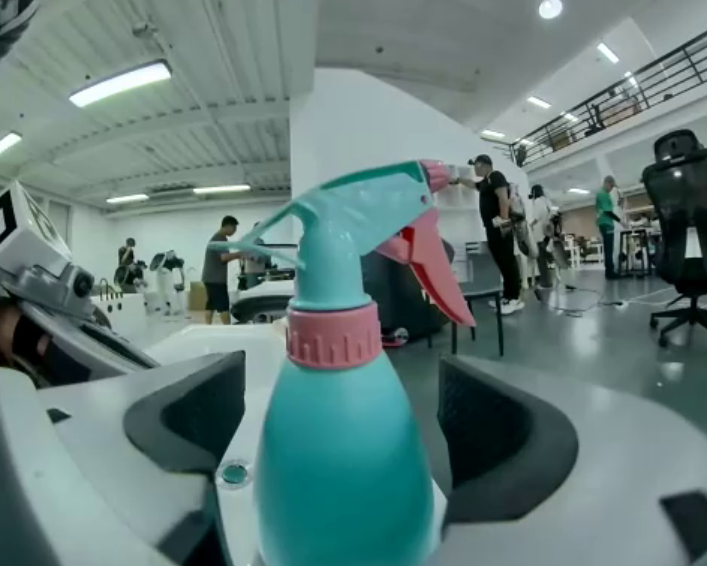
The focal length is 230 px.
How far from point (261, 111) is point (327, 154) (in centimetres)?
99.3

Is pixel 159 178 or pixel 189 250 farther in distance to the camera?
pixel 189 250

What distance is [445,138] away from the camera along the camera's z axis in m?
2.730

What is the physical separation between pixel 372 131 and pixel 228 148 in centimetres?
227.1

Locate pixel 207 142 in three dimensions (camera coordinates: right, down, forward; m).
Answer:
(-2.218, -2.072, 2.619)

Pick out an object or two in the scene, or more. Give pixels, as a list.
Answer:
- railed mezzanine (673, 72)

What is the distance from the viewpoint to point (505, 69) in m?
3.376

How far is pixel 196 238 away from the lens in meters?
4.247

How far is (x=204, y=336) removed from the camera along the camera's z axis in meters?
0.456

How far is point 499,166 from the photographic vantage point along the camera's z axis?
9.946ft

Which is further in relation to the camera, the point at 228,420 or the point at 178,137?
the point at 178,137

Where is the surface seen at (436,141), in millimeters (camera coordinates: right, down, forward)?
(1194, -1932, 2690)

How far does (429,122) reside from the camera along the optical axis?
2653 mm

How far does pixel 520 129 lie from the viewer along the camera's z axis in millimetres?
4614

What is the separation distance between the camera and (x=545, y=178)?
4.119 metres

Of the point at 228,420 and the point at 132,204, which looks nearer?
the point at 228,420

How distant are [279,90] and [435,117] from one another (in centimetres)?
221.3

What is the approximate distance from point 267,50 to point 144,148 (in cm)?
271.9
